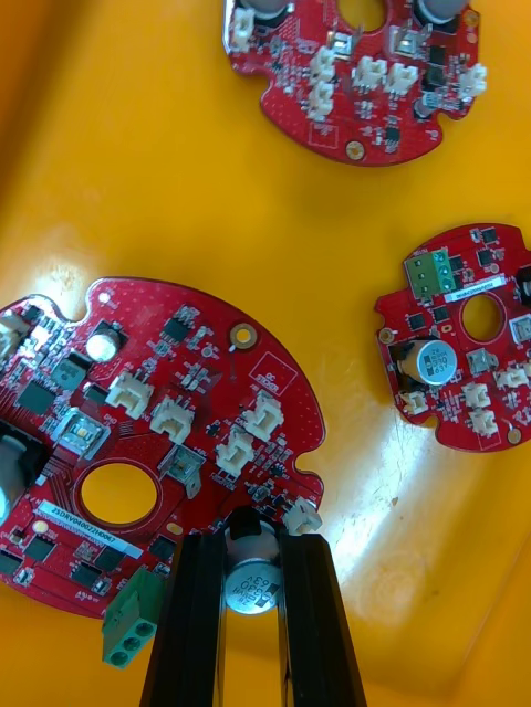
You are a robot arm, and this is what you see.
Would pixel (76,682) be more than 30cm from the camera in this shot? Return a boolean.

false

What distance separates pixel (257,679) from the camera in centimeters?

18

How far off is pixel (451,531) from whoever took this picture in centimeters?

20

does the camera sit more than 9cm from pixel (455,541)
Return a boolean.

true

